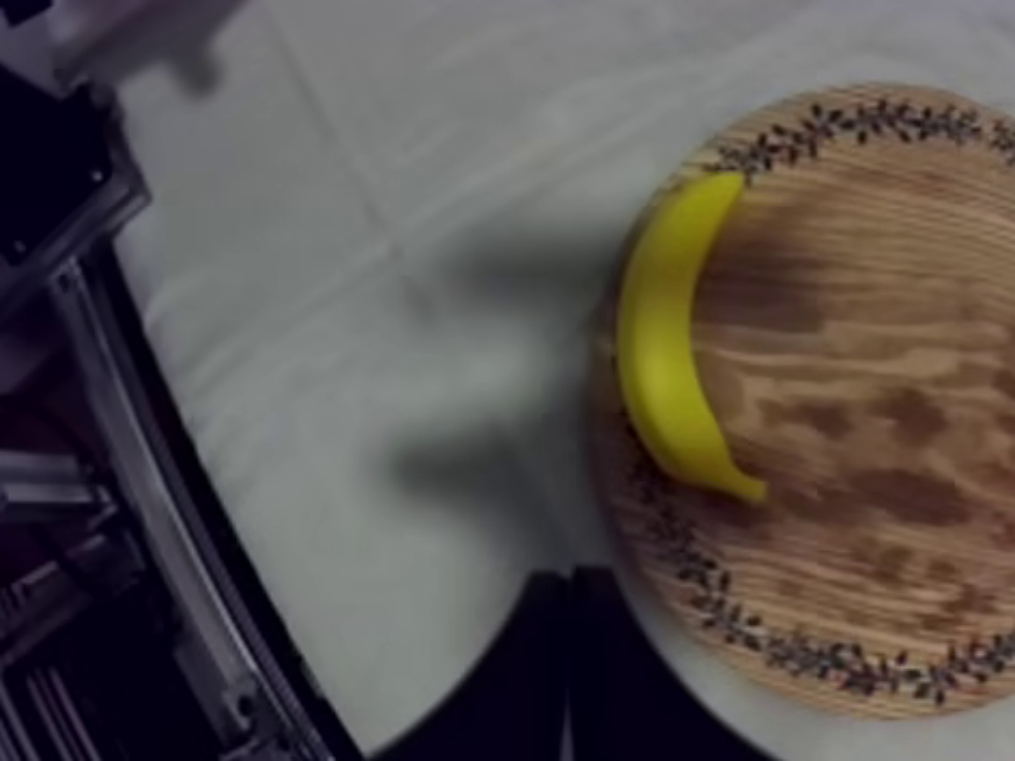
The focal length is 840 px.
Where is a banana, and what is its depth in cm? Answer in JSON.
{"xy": [663, 396], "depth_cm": 34.1}
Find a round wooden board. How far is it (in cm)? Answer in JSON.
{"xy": [934, 336], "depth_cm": 37.5}
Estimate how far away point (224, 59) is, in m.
0.41
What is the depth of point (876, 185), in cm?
38.3
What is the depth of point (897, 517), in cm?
36.8
